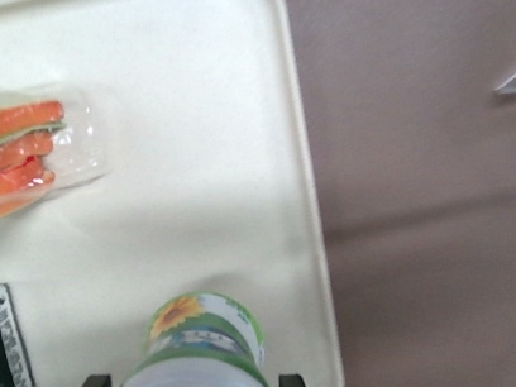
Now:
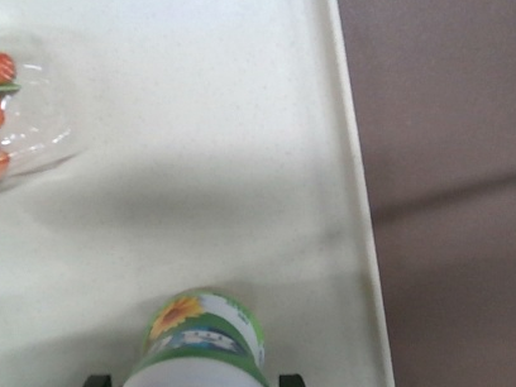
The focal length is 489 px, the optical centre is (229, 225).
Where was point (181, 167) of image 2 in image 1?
[182, 186]
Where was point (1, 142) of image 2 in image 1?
[50, 164]
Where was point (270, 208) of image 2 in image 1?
[247, 218]
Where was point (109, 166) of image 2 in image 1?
[129, 184]
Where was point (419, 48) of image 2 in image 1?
[356, 105]
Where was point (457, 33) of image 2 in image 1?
[383, 95]
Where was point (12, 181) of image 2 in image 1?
[56, 193]
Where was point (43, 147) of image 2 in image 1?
[81, 169]
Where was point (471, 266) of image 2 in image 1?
[398, 266]
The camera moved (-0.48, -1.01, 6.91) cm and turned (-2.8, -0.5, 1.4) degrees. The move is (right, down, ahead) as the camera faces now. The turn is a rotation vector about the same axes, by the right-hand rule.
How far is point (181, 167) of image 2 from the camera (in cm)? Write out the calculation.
In image 1: (182, 186)
Lens distortion: small
With the camera's turn undone = (182, 186) rotated by (2.8, 0.5, -1.4) degrees = (185, 163)
Shift in x = 185 - 181 = 4 px, too small to triangulate
Depth by eye ~ 19.9 cm
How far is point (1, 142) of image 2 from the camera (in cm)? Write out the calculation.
In image 1: (50, 164)
Lens distortion: small
With the camera's turn undone = (50, 164) rotated by (2.8, 0.5, -1.4) degrees = (52, 144)
Shift in x = 52 - 1 = 51 px
Pixels from centre = 52 - 229 = -177 px
Depth = (focal length * move right - pixels from centre * move ahead) / shift = (489 * (-0.48) - (-177) * 6.91) / 51 = (-234.72 - (-1223.07)) / 51 = 988.35 / 51 = 19.4 cm
